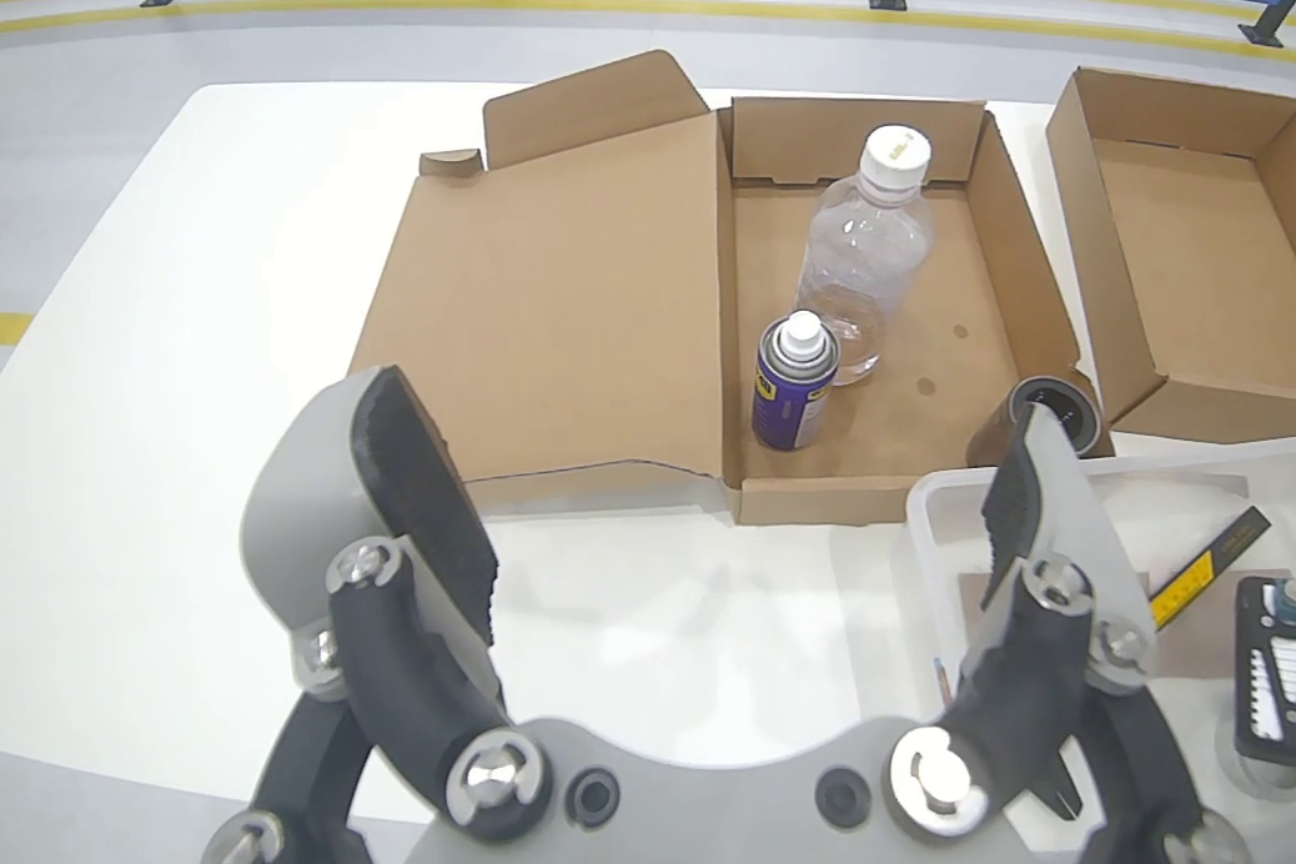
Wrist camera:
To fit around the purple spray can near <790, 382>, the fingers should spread 1.6 inches.
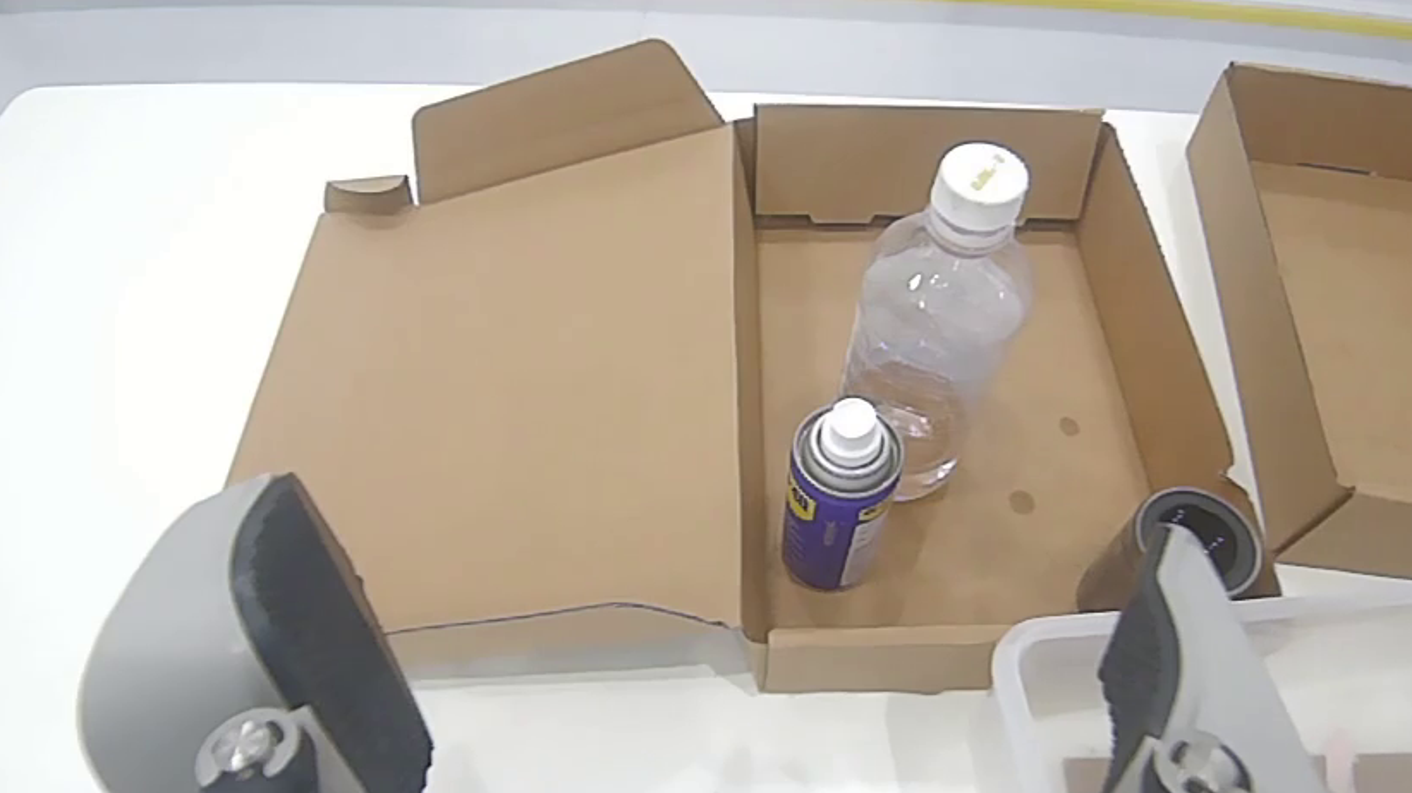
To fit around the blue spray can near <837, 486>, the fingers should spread 1.6 inches.
